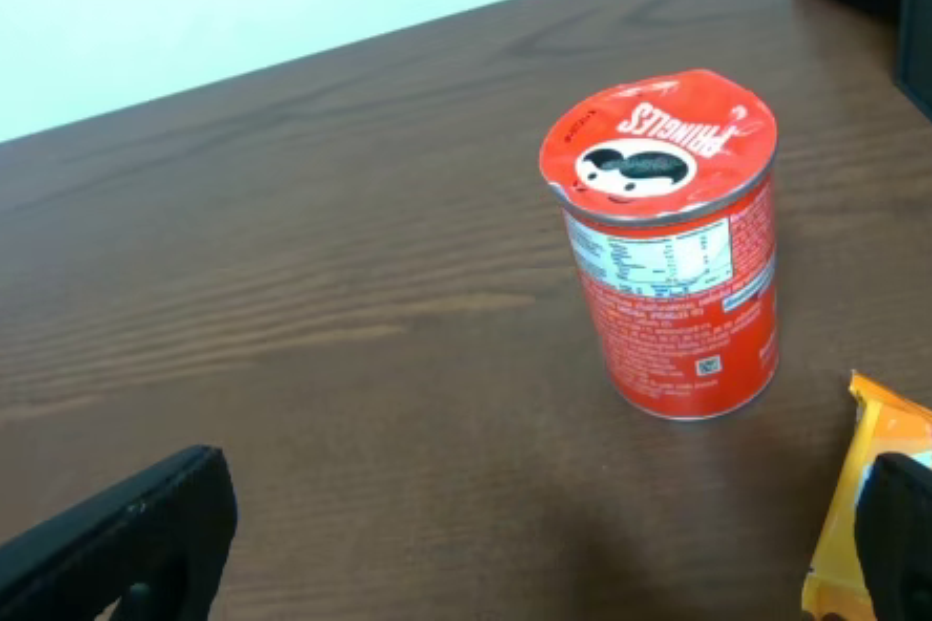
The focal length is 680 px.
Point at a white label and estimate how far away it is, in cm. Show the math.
Location: (672, 265)
Endpoints: (577, 255), (730, 259)
Span in the image = √((730 - 577)² + (259 - 255)²) = 153 px
Actual span ≈ 4.5 cm
Depth = focal length · actual span / span in the image = 680 · 4.5 / 153 = 20.0 cm
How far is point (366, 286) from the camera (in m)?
0.348
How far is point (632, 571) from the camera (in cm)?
21.4
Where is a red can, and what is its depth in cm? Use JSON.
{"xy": [658, 152], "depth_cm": 20.3}
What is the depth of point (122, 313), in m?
0.384
